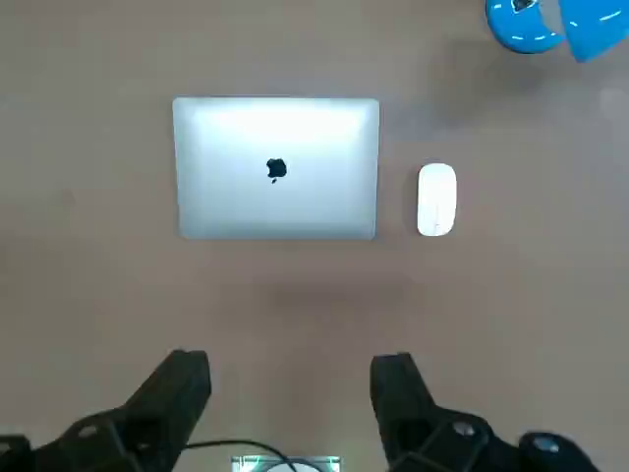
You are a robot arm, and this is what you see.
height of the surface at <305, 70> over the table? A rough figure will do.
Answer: 0.00 m
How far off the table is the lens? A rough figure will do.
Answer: 0.59 m
